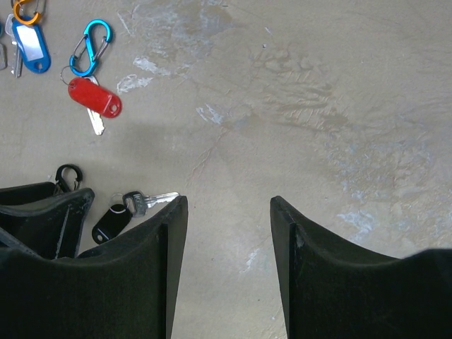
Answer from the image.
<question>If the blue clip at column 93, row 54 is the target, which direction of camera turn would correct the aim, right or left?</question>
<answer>left</answer>
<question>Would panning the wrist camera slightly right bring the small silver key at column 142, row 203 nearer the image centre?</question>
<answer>no</answer>
